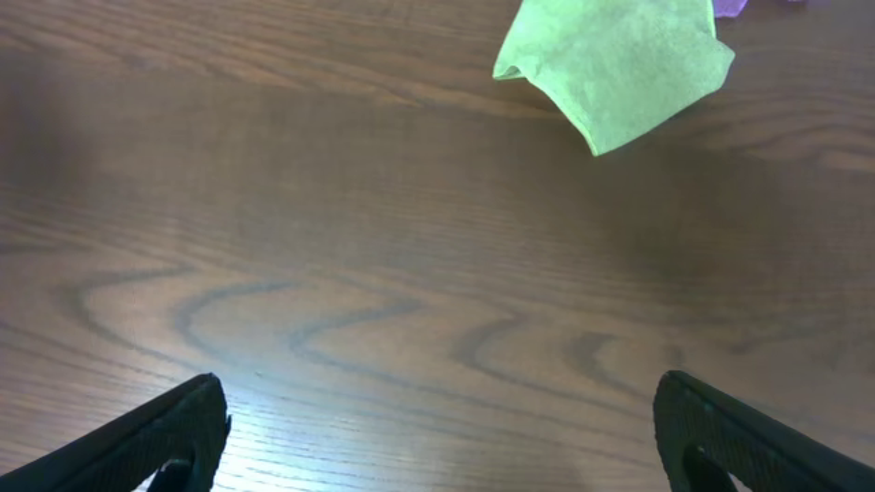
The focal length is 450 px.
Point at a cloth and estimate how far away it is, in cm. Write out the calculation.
Pixel: (624, 59)
Endpoints: (494, 77), (725, 77)
Size in the image = 725 - 494 = 231 px
Real size ≈ 19.9 cm
Distance = focal length * real size / size in the image = 450 * 19.9 / 231 = 38.8 cm
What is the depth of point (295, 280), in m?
0.372
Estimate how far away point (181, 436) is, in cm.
7.9
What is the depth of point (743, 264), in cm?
37.8
